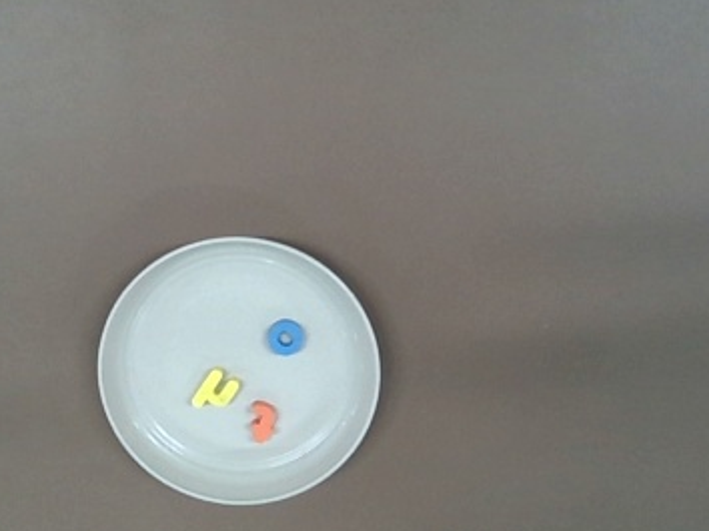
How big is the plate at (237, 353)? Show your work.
Real size ≈ 19.8 cm
Opposite edges: (99, 370), (379, 370)
Size in the image = 379 − 99 = 280 px
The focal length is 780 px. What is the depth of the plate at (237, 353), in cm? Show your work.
Depth = focal length × real size / size in the image = 780 × 19.8 / 280 = 55.2 cm
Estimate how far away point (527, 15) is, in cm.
50.7
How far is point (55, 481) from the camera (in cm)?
59.5
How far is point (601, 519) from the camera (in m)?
0.58
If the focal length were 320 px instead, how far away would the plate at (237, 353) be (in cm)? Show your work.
Depth = focal length × real size / size in the image = 320 × 19.8 / 280 = 22.6 cm
